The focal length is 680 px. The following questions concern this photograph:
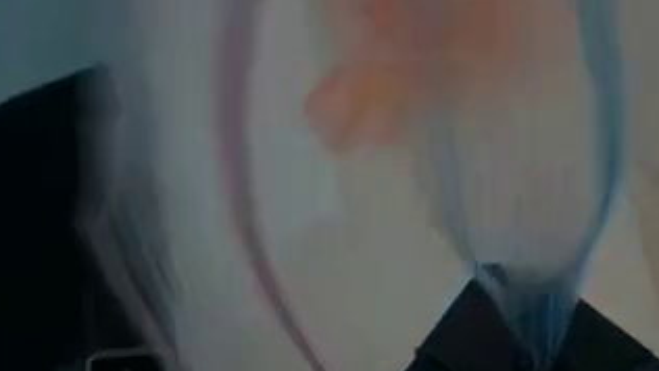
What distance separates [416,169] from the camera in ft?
1.003

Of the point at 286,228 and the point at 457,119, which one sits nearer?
the point at 457,119

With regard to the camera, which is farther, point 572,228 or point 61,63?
point 61,63

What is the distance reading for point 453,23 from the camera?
303 millimetres

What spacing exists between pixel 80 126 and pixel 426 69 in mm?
249

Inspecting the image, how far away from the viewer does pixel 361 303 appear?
0.313m

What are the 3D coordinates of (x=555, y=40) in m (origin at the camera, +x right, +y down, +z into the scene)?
(0.095, -0.061, 0.273)

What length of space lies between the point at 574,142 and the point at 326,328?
14.3cm

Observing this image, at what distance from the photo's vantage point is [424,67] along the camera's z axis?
1.016 feet

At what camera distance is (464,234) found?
0.940 ft

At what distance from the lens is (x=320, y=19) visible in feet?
1.158

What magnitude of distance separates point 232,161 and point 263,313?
0.083 meters

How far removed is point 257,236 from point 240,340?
52mm

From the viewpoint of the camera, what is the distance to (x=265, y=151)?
0.362 m

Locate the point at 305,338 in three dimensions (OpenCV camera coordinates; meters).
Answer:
(-0.010, 0.073, 0.330)

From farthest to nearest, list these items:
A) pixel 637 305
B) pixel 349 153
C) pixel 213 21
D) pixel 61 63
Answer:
pixel 61 63 > pixel 213 21 > pixel 349 153 > pixel 637 305

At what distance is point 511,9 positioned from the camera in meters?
0.287

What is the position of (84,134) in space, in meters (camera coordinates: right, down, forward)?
(-0.149, -0.032, 0.454)

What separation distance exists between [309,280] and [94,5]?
0.258 m

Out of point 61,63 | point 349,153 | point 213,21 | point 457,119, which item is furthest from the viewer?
point 61,63

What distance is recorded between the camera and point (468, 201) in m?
0.288

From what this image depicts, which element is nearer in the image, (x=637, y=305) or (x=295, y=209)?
(x=637, y=305)

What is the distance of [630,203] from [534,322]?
0.190 metres
